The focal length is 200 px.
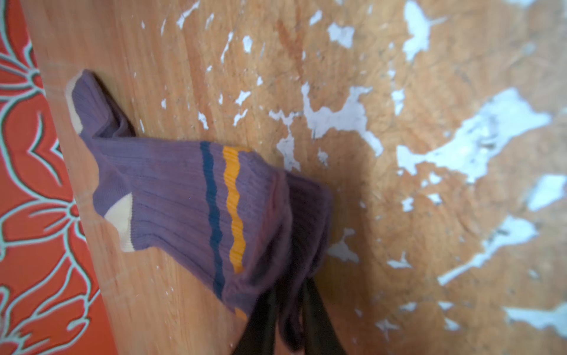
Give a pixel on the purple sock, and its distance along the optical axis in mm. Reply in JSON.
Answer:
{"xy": [183, 200], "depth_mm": 137}

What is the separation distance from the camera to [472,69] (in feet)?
0.170

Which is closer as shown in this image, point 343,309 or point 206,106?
point 343,309

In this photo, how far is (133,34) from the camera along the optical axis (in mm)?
145

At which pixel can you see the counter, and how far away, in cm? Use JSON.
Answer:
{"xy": [430, 61], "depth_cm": 5.6}

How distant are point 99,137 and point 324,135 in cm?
20.8

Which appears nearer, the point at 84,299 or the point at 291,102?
the point at 291,102

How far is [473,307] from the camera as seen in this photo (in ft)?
0.202

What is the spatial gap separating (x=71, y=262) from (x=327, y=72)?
591mm

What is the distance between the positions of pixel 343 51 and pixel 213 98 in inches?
2.87

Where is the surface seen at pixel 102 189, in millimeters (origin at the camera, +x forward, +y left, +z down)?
(192, 180, 16)

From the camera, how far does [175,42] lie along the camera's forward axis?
119mm

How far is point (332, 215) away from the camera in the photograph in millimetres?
82

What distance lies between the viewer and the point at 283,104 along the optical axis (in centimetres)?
8.5

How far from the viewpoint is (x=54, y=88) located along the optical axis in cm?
30.5

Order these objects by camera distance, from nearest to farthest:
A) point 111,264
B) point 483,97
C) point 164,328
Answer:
point 483,97 < point 164,328 < point 111,264

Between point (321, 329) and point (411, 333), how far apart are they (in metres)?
0.038

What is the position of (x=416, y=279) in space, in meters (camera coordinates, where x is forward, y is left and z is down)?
(0.069, -0.045, 0.035)

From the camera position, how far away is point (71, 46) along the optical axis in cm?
22.5
